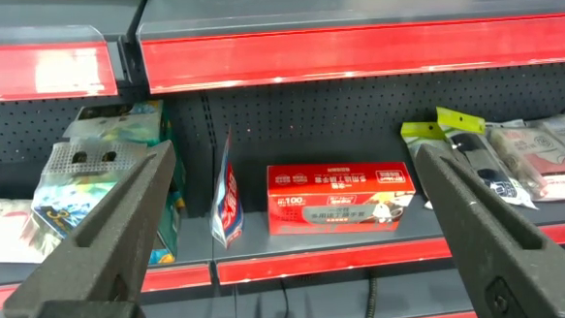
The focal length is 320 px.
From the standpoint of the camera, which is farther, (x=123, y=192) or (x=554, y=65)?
(x=554, y=65)

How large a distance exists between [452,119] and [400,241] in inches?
12.30

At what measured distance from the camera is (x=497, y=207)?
0.301ft

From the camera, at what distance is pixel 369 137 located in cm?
76.2

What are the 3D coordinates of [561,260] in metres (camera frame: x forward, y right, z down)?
(0.075, 0.066, 0.024)

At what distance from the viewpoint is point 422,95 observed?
0.721m

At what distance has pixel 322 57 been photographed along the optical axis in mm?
260

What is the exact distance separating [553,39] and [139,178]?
0.350 meters

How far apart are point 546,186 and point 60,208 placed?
84.3cm

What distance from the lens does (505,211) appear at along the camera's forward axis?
8.9 centimetres

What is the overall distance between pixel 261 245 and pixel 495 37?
17.96 inches

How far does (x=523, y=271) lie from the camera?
7.2 centimetres

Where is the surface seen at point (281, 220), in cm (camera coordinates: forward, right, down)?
(55.2, -0.2, 10.8)

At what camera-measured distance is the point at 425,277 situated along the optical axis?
92.4cm

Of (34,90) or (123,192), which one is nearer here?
(123,192)

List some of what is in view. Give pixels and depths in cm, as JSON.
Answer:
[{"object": "red box", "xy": [340, 195], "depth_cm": 51.3}]

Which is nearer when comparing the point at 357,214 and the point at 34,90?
the point at 34,90

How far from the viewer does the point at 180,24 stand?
0.242 meters
